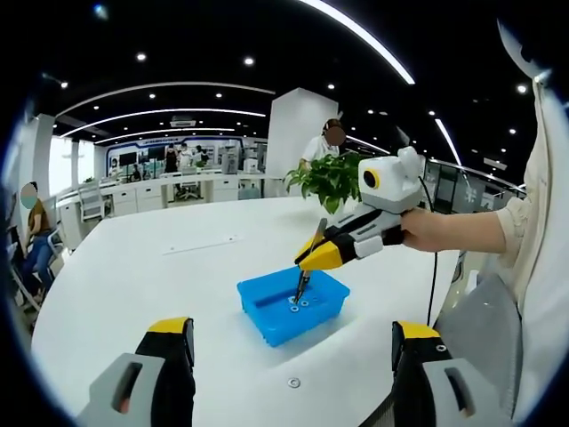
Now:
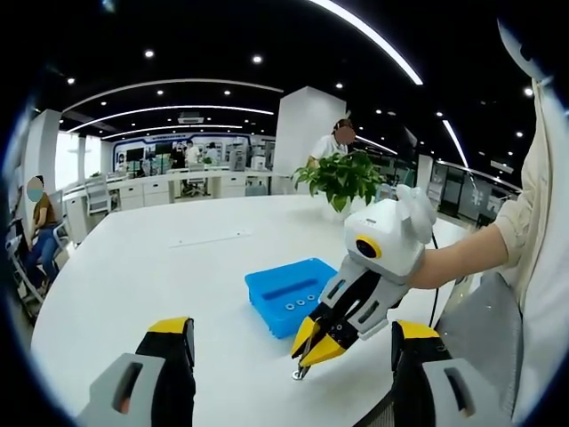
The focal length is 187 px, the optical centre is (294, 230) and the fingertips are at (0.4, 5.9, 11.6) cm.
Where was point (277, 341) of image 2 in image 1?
[272, 349]
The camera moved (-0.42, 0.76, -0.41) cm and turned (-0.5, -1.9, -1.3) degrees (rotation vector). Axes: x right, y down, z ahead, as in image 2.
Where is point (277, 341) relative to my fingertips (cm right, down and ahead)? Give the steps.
Match in image 1: (272, 349)
Lens distortion: too large to triangulate
Depth ≈ 24.8 cm
Right of the camera ≈ -2.6 cm
Down from the camera ≈ 16.8 cm
From the fingertips = (right, down, depth) − fingertips = (-2.6, 16.8, 24.8) − (0.4, 5.9, 11.6) = (-3.0, 10.9, 13.2) cm
Between the fingers? no
